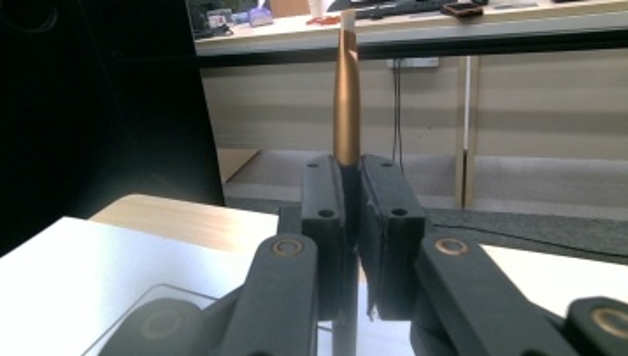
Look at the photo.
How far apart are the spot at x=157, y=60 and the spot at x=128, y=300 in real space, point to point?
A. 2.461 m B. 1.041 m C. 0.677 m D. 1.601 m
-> B
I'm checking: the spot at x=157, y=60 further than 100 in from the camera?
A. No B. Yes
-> A
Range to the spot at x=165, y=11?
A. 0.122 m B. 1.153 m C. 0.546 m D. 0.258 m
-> B
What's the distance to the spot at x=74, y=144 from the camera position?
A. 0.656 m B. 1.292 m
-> B
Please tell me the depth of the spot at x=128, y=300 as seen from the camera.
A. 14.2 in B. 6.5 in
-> A
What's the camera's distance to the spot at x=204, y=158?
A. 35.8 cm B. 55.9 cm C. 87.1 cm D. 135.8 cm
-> D
